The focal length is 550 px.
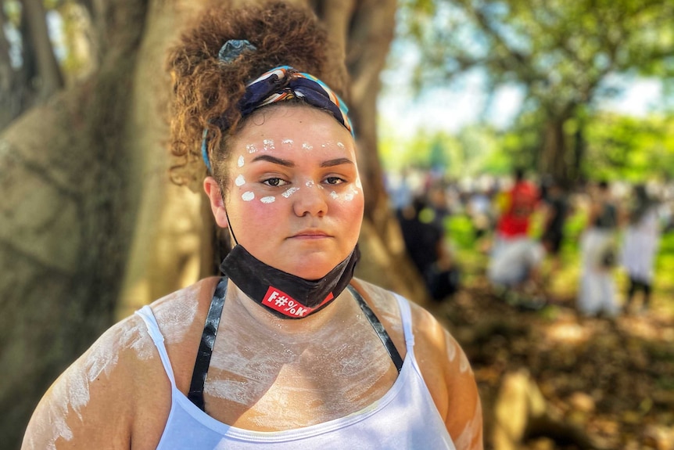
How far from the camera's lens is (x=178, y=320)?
137 cm

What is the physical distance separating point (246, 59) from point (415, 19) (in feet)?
27.7

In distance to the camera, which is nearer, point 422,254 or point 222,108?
point 222,108

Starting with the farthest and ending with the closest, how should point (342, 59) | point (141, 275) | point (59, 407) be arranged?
point (141, 275) > point (342, 59) > point (59, 407)

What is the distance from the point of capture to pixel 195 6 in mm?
2432

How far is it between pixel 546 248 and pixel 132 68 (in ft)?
25.9

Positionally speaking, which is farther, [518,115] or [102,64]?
[518,115]

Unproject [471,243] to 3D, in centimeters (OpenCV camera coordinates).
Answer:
(331, 44, 1355)

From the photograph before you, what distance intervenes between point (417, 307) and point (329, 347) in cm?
35

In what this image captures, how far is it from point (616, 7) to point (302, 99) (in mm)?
12070

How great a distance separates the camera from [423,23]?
10773 mm

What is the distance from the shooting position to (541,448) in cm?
384

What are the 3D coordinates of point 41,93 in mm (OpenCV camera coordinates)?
(-2089, -930, 3885)

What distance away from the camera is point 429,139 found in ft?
141

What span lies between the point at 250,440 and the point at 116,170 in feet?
7.39

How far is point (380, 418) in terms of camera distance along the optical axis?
1.33 m

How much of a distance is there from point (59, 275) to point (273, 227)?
224 cm

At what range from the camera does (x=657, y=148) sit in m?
23.5

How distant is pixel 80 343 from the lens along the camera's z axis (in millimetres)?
3020

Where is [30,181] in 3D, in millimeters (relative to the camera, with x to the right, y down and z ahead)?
(-1666, -233, 2980)

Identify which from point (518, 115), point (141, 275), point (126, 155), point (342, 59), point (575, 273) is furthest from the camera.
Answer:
point (518, 115)

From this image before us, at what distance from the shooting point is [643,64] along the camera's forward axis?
13.4m

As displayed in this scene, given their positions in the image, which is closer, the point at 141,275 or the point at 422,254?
the point at 141,275
